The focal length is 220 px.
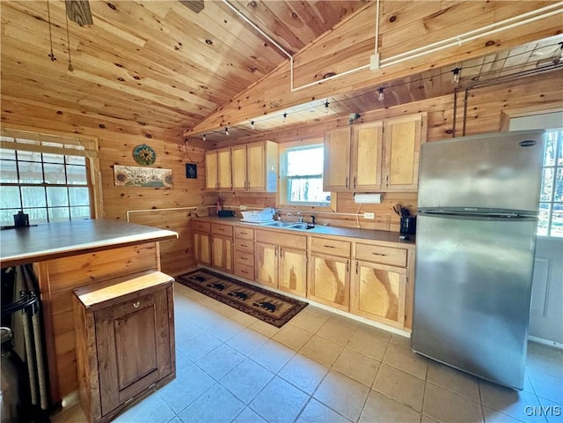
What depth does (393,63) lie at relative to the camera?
1.82 meters

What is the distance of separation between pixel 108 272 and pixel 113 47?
2049mm

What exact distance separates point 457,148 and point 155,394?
2876 millimetres

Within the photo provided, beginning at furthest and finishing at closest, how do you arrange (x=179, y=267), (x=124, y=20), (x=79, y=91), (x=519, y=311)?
(x=179, y=267)
(x=79, y=91)
(x=124, y=20)
(x=519, y=311)

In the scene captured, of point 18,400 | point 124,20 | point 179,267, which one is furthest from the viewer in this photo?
point 179,267

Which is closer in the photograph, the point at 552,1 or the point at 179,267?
the point at 552,1

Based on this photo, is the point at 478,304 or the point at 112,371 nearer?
the point at 112,371

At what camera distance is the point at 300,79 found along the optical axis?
2389mm

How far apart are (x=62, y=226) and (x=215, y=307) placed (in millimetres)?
1781

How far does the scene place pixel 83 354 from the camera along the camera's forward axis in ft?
4.40

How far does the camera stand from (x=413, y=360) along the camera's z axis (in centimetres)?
191

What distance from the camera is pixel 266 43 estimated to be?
228 centimetres

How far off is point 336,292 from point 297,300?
0.60m

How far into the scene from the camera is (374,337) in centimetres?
221

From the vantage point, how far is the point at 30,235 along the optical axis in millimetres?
1616

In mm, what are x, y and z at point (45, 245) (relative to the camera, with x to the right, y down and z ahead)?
(-1378, 198, 1298)

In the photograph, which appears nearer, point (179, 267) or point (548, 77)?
point (548, 77)

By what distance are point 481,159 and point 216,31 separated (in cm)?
249

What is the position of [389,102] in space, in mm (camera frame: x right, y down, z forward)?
(1190, -1200, 2457)

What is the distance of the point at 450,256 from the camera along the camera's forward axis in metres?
1.76

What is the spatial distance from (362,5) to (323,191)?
1.88 m

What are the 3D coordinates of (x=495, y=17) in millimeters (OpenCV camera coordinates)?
(1424, -1289, 1479)

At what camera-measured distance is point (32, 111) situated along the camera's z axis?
2465 mm
